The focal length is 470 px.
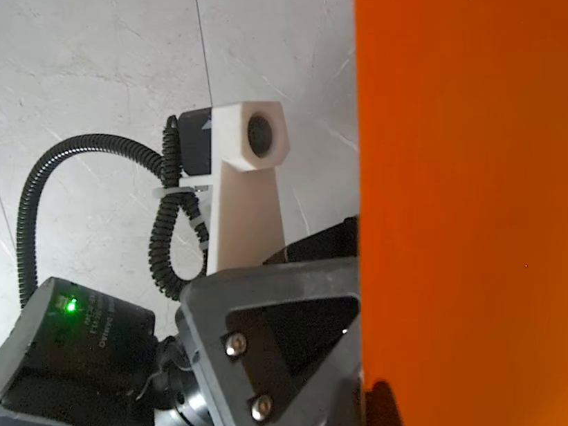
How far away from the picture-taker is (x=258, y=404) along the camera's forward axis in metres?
0.17

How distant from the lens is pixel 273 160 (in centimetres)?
23.4

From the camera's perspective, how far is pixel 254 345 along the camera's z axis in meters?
0.17

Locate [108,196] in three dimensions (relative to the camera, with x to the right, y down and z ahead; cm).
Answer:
(-21.4, -2.6, 64.3)

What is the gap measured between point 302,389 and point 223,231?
7.3 centimetres

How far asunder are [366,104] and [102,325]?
0.21 meters

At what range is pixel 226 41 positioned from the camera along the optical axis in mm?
574

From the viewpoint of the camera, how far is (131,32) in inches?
22.04

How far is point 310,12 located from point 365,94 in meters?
0.54

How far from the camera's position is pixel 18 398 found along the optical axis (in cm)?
22.8

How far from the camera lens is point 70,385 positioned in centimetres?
23.6

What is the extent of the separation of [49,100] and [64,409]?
1.435 feet

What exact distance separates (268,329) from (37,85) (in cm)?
51.2

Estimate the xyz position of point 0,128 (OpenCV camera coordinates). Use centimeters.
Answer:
(-31.2, -9.6, 58.7)

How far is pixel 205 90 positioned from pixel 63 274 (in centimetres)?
28.7

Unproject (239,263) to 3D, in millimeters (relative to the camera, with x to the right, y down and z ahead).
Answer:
(-17, 19, 215)

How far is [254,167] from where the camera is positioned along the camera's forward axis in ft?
0.73

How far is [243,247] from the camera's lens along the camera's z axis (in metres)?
0.22
